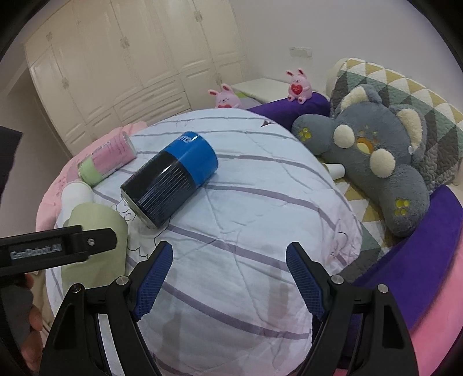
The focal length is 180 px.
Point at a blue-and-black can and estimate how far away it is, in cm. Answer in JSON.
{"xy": [171, 176], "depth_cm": 17.5}
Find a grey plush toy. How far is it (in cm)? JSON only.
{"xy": [367, 156], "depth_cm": 43.6}
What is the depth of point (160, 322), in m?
0.12
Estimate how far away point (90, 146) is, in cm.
115.7
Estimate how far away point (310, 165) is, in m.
0.21
